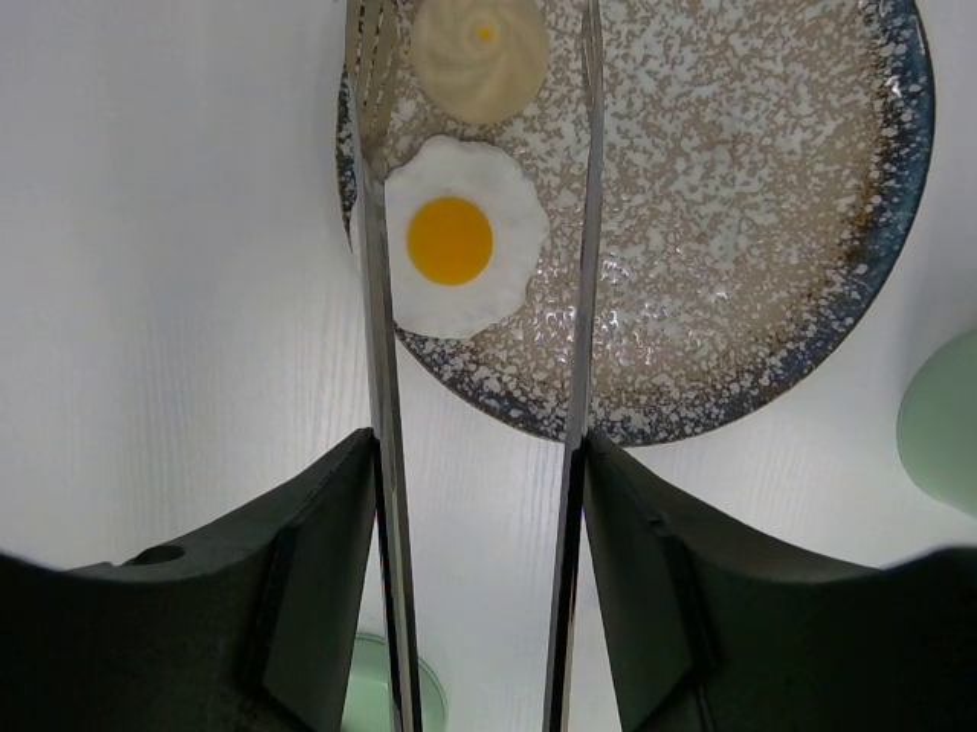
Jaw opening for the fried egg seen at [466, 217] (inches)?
3.0 inches
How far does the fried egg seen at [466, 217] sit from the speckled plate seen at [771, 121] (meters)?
0.151 meters
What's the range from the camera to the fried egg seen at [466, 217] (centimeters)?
27.1 centimeters
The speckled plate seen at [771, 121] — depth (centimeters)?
27.8 centimeters
